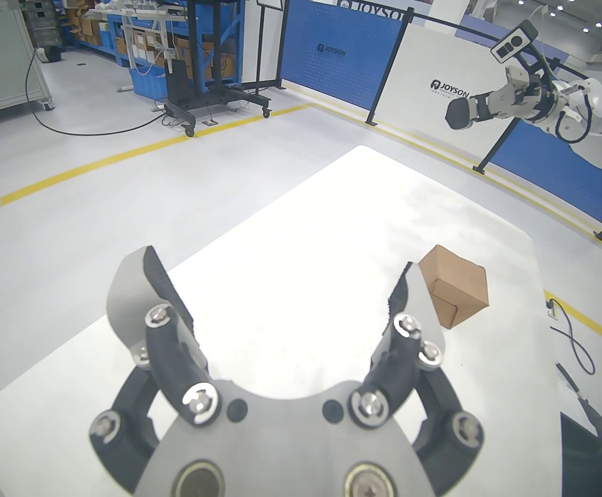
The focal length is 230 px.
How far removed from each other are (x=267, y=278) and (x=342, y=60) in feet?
11.426

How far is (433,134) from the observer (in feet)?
8.601

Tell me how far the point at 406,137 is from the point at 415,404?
3316 millimetres

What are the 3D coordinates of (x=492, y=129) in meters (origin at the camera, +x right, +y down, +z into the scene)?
(2.214, -1.326, 2.262)

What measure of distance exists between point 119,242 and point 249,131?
5.240 ft

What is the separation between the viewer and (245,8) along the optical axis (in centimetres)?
231.7

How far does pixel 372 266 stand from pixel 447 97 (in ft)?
9.966

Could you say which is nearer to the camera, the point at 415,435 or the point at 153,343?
the point at 153,343

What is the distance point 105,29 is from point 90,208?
354.1cm

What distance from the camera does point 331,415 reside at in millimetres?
60

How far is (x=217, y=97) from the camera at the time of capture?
7.159ft

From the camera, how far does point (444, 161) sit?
257.7 centimetres

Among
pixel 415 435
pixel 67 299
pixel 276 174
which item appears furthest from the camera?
pixel 276 174

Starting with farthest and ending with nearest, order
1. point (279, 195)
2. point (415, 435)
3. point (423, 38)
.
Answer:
point (423, 38), point (279, 195), point (415, 435)

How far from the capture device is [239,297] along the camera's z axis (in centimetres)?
31.3

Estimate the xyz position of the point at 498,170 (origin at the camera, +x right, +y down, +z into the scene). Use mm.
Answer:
(2459, -962, 2471)

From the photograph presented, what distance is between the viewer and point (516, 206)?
84.72 inches

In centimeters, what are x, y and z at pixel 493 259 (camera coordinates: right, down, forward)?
(48.0, 1.5, 50.2)

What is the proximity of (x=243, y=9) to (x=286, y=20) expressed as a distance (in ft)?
2.777

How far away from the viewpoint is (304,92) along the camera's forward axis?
3242 mm

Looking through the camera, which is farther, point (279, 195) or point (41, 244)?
point (279, 195)

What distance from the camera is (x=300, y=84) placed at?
10.460ft

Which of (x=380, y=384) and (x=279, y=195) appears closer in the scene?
(x=380, y=384)
